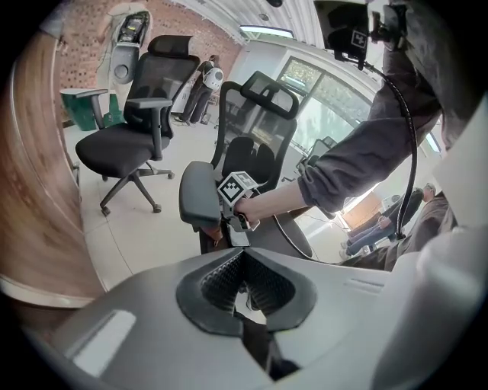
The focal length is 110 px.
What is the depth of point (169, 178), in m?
0.987
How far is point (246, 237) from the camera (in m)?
0.415
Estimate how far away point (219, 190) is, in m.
0.307
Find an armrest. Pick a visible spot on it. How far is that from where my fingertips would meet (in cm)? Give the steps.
Where the fingertips would meet: at (251, 245), depth ≈ 11.0 cm
Armrest: at (199, 196), depth ≈ 21.7 cm
Forward = object depth − fingertip depth = 21.7 − 11.0 = 10.7 cm
Right of the fingertips ≈ -9.4 cm
Down from the fingertips ≈ -4.6 cm
Straight-line distance = √(forward² + right² + down²) = √(10.7² + (-9.4)² + (-4.6)²) = 15.0 cm
